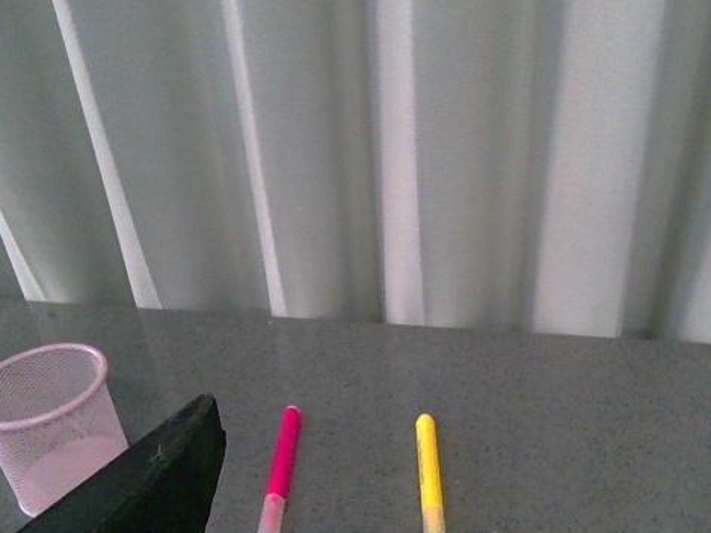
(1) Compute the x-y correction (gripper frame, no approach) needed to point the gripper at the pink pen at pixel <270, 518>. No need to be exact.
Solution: Aligning the claw with the pink pen at pixel <270, 518> in the gripper's frame takes 11 centimeters left and 29 centimeters down.
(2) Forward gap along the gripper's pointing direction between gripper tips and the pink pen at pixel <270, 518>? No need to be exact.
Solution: 21 centimeters forward.
